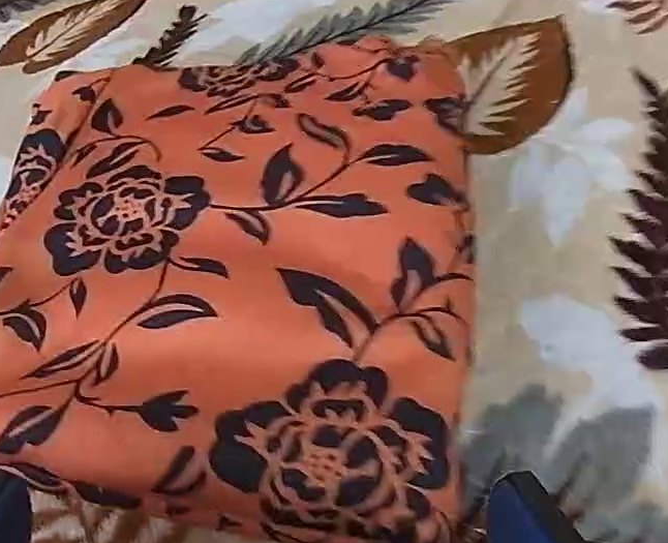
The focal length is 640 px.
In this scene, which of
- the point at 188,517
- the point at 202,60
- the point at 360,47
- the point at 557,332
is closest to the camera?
the point at 188,517

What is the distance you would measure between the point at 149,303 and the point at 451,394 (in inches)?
4.93

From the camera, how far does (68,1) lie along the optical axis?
55.4cm

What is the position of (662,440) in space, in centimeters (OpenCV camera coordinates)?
(14.1, 6.9, 23.9)

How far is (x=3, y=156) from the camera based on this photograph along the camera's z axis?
0.407 meters

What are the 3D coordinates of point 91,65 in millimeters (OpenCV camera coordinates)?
(-190, -167, 465)

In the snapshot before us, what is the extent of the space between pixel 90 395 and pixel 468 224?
0.579 feet

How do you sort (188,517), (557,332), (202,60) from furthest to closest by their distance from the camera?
(202,60) → (557,332) → (188,517)

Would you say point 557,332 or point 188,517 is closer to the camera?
point 188,517

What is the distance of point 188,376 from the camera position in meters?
0.230

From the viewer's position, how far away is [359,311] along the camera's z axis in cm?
24.3

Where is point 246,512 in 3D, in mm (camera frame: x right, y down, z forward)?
(-28, 82, 205)

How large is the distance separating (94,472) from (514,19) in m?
0.416

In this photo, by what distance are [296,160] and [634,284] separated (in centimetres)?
17.8

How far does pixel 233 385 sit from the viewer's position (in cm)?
22.5

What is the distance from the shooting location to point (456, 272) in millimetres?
258

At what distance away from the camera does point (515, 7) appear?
1.478 feet

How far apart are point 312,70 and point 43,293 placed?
0.636 feet

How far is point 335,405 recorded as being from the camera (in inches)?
8.50

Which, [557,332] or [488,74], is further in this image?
[488,74]

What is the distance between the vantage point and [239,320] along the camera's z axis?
243 millimetres

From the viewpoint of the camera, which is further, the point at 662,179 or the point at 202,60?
the point at 202,60

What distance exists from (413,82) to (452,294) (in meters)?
0.140
